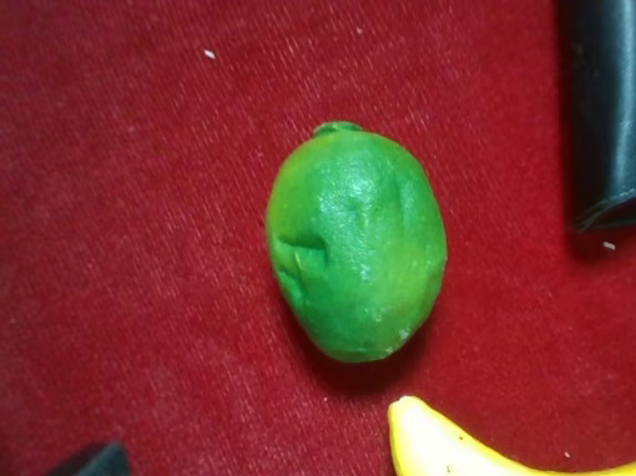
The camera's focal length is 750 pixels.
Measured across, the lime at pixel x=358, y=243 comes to 60 mm.
